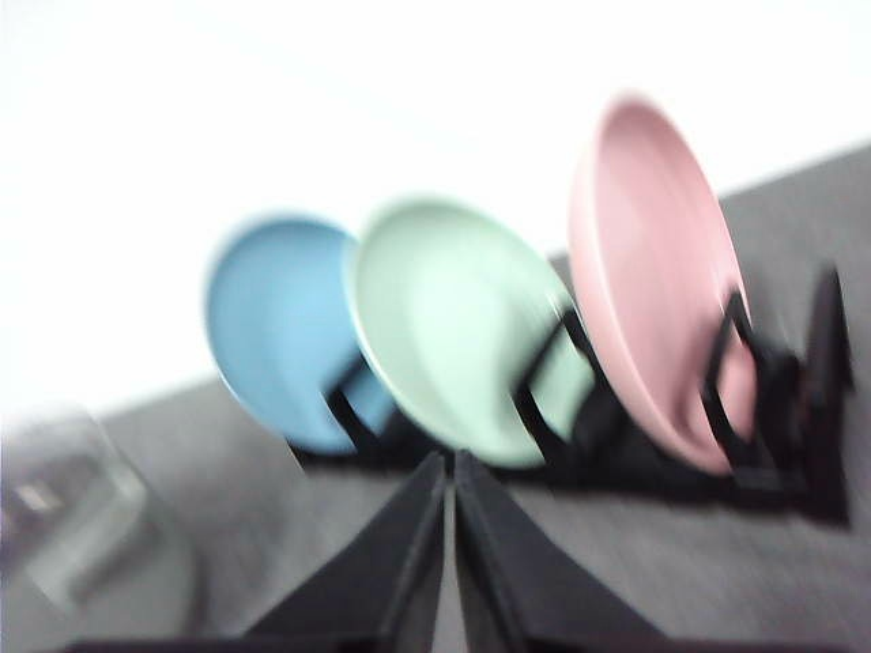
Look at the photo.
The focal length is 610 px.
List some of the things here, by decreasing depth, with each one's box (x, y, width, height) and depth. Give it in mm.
1. blue plate: [206, 216, 189, 238]; 515 mm
2. light green plate: [347, 200, 246, 268]; 451 mm
3. pink plate: [569, 98, 186, 377]; 384 mm
4. black dish rack: [290, 267, 562, 255]; 322 mm

